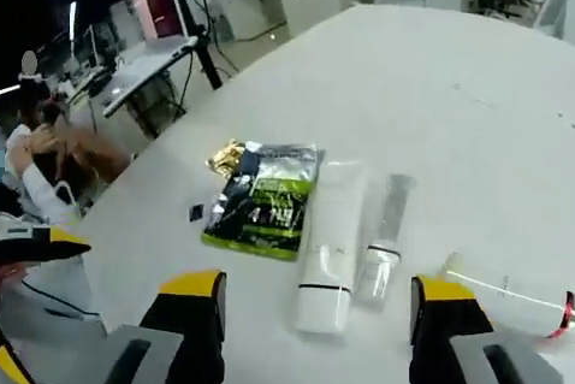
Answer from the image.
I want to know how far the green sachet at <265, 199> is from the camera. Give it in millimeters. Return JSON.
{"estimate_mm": 288}
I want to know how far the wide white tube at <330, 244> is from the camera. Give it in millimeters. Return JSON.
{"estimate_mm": 206}
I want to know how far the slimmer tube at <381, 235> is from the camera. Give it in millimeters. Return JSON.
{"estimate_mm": 198}
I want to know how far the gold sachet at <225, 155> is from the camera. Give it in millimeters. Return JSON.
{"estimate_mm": 365}
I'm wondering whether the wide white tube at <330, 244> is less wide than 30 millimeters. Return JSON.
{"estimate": false}
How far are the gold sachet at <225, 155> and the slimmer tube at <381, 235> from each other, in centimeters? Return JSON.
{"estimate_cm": 25.7}
